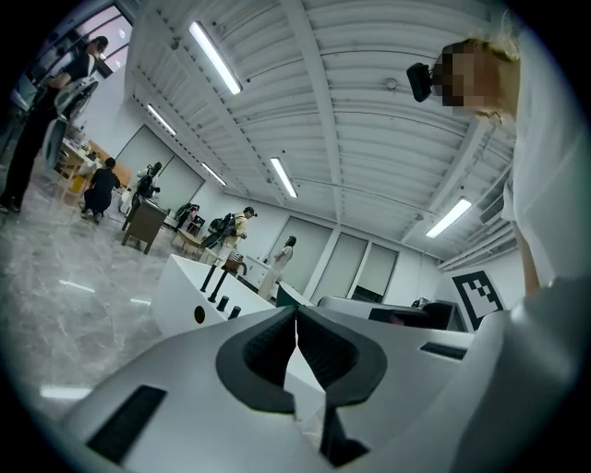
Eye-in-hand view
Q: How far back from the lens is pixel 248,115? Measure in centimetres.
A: 194.7 cm.
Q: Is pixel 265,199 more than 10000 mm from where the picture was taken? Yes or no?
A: No.
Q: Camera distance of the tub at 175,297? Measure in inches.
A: 31.1 in.
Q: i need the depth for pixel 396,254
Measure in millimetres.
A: 3182 mm.
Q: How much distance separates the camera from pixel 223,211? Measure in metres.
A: 5.359 m.
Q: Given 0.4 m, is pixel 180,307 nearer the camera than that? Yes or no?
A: No.
